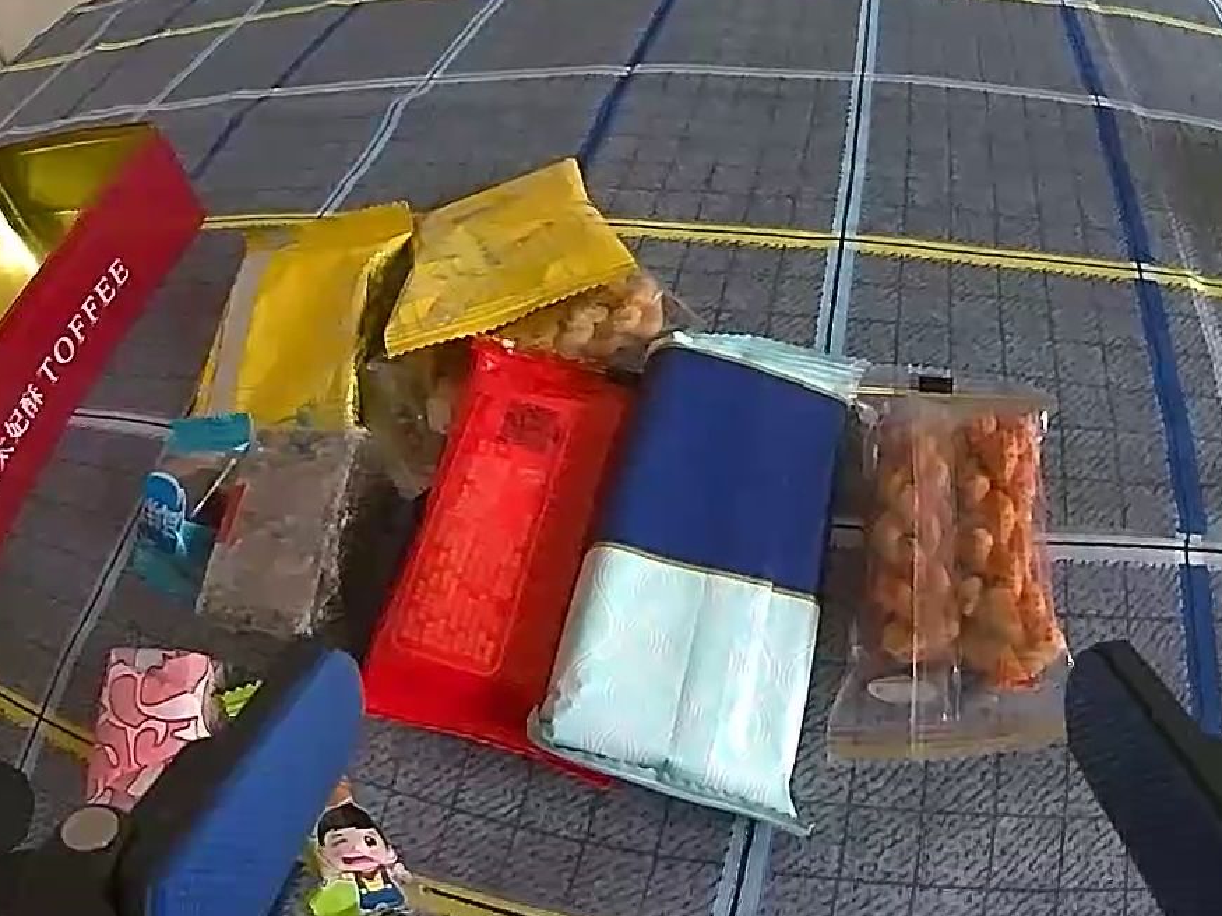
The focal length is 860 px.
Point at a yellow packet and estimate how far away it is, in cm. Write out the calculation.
Location: (499, 253)
Edge pixels: (399, 296), (600, 214)
Size in pixels = sqrt((600 - 399)^2 + (296 - 214)^2) = 217 px
Real size ≈ 6.4 cm
Depth = focal length * real size / size in pixels = 860 * 6.4 / 217 = 25.4 cm
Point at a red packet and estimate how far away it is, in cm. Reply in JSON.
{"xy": [483, 594], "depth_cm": 18.5}
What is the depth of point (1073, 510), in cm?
21.1
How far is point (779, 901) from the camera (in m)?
0.157
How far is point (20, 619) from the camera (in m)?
0.207
